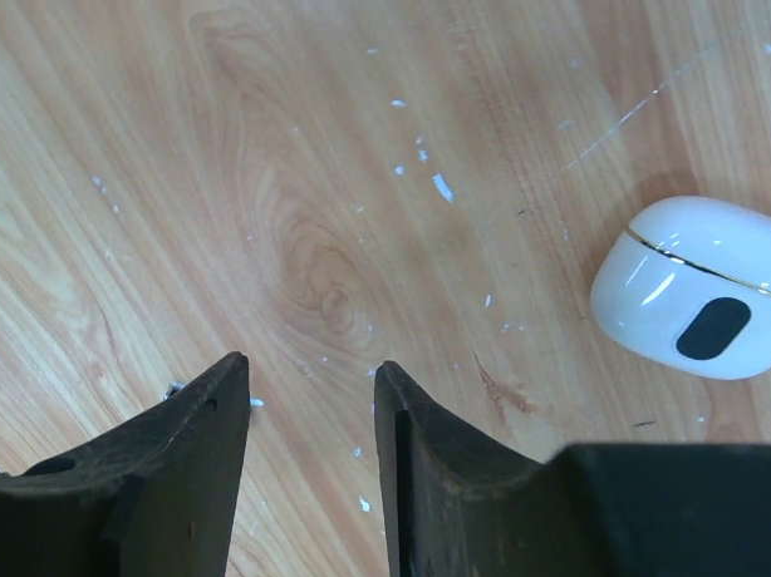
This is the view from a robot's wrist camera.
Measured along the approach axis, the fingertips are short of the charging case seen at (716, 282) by 0.5 centimeters.
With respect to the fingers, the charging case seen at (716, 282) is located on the right.
